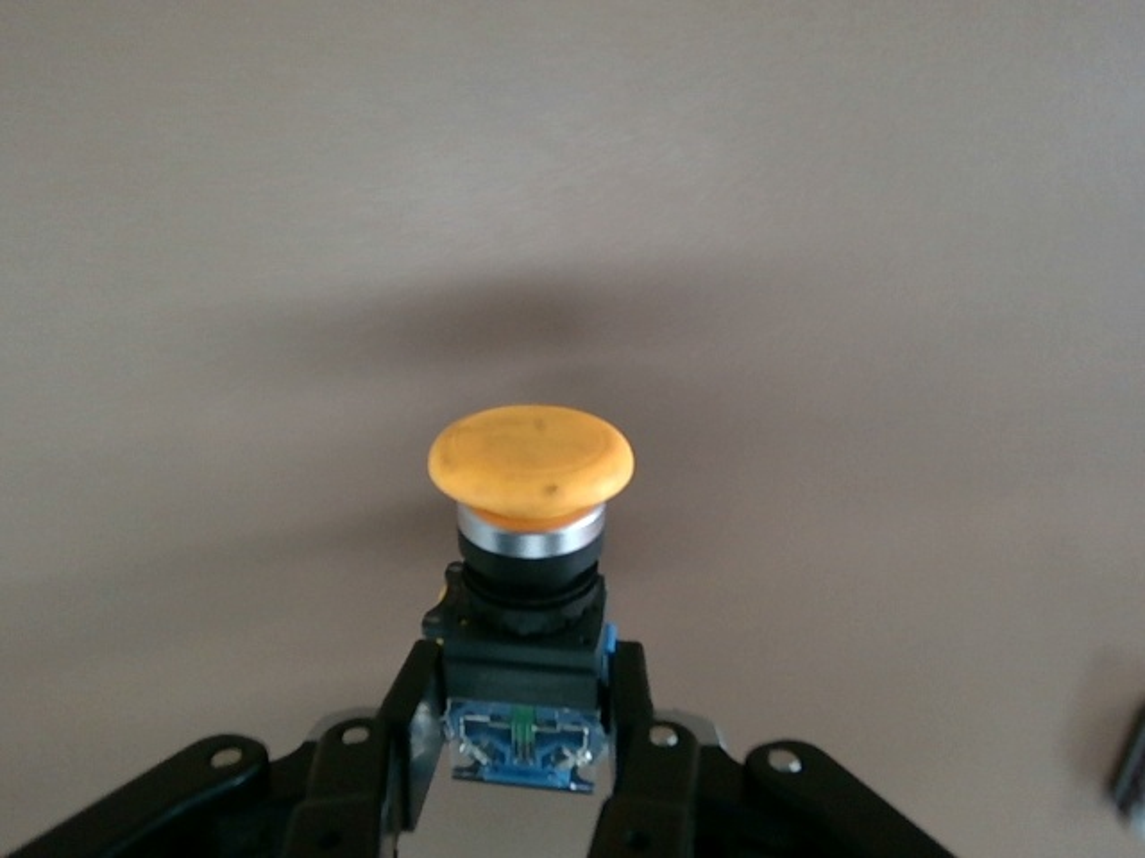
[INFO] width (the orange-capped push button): 0.040 metres
